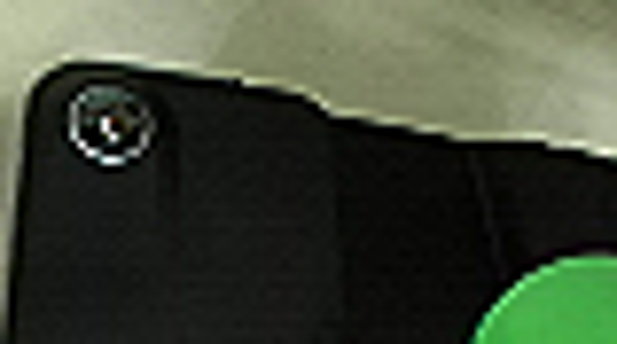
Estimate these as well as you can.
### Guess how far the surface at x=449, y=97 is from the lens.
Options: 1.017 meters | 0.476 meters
1.017 meters

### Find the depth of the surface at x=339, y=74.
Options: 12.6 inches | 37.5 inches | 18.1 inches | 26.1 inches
37.5 inches

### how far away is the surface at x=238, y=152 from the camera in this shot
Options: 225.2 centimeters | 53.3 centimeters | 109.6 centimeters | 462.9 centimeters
53.3 centimeters

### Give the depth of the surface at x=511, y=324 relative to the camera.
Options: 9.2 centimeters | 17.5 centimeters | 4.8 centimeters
17.5 centimeters

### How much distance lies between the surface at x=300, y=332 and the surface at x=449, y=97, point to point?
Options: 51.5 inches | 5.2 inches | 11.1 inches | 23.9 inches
23.9 inches

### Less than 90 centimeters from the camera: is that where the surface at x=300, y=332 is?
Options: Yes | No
Yes

